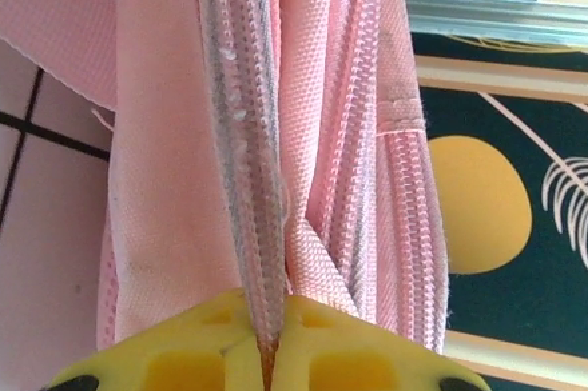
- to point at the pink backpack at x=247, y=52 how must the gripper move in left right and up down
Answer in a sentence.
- Along its own axes, the gripper should go toward the pink backpack by 0.00 meters to the left and 0.05 meters up.
